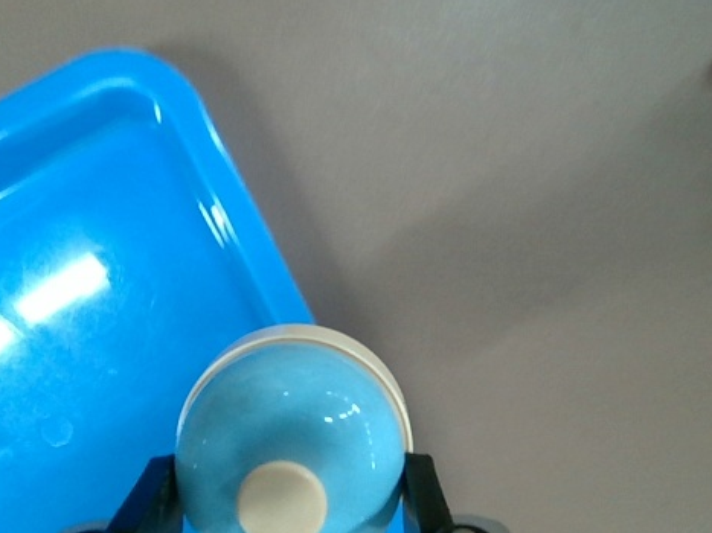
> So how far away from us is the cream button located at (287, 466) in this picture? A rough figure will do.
0.12 m
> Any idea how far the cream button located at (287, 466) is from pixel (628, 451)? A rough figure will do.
0.22 m
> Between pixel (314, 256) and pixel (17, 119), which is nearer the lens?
pixel (17, 119)
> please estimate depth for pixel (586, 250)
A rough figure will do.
0.27 m
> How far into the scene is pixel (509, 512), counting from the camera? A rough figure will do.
0.29 m
